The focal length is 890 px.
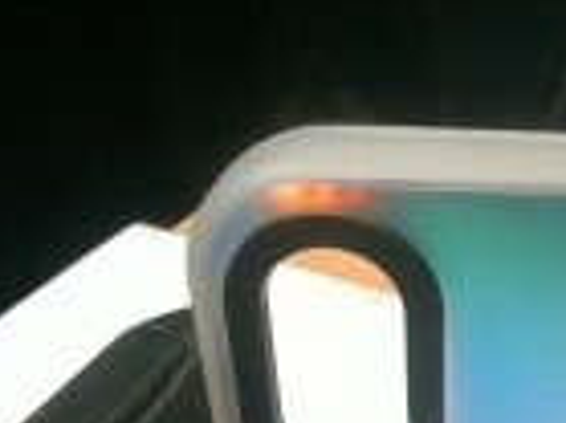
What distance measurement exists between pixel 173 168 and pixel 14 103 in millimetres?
311

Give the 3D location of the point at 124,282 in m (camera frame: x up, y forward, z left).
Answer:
(-0.045, 0.582, 0.094)

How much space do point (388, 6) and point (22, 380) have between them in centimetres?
117.9

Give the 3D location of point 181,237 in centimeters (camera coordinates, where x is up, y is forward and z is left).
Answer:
(-1.9, 61.4, 6.3)

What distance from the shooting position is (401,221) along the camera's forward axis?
69 mm

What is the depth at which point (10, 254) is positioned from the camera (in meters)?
1.323

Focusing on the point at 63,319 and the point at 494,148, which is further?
the point at 63,319

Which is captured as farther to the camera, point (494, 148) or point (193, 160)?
point (193, 160)

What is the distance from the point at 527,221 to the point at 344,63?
1603 mm

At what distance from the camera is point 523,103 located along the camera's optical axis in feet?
5.278

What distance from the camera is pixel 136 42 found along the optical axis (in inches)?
57.08

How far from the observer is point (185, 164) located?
1.565 meters

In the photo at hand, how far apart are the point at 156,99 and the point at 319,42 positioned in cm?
30.2

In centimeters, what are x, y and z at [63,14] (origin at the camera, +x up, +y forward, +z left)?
(26.5, 134.1, 28.6)

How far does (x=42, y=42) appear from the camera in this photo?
4.330 feet

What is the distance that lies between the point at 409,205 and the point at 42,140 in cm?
131.9

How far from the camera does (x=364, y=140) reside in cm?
7.1

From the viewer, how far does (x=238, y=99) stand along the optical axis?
5.339ft

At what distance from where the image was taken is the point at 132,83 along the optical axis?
1456mm

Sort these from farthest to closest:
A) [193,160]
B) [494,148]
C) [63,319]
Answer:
[193,160] > [63,319] > [494,148]

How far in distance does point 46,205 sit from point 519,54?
2.663 feet

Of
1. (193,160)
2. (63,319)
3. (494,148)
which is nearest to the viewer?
(494,148)
